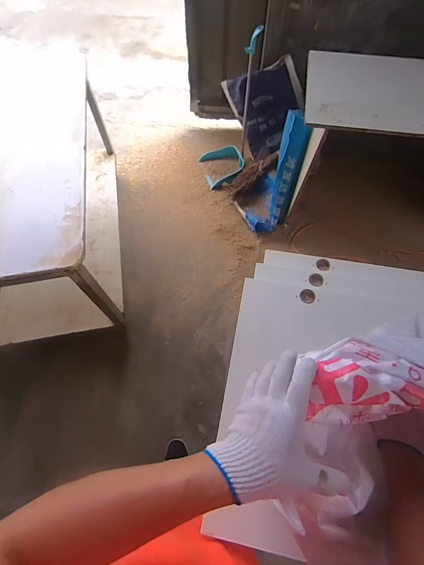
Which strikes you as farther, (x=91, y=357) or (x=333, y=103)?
(x=91, y=357)

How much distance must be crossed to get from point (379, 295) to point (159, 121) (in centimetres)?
247.8

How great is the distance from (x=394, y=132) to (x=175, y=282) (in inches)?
50.51

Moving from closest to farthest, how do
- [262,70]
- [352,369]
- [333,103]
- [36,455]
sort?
[352,369]
[333,103]
[36,455]
[262,70]

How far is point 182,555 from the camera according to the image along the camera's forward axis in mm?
439

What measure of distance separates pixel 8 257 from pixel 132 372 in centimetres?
82.7

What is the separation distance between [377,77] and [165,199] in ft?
4.560

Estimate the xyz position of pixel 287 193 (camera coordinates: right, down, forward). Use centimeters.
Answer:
(44.7, -52.7, 179.7)

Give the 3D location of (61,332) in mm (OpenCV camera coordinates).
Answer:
(-731, 245, 1477)

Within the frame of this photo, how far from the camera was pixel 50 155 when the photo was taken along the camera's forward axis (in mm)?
1167

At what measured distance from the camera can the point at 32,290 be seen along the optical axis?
5.141 feet

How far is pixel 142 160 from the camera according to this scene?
2320mm

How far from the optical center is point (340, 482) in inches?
13.24

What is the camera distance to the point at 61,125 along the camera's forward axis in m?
1.310

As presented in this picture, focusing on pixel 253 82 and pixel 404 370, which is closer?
pixel 404 370

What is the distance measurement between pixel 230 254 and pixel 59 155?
108.1 cm

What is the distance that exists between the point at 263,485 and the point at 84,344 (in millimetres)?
1435

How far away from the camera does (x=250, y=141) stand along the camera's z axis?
210.5 centimetres

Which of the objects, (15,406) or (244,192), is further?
(244,192)

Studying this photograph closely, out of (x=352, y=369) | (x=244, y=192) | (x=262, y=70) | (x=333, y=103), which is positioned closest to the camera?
(x=352, y=369)

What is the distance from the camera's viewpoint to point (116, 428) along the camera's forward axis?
1.479 metres

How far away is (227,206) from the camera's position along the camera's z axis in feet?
6.871

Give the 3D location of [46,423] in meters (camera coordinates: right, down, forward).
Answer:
(-0.811, 0.694, 1.491)
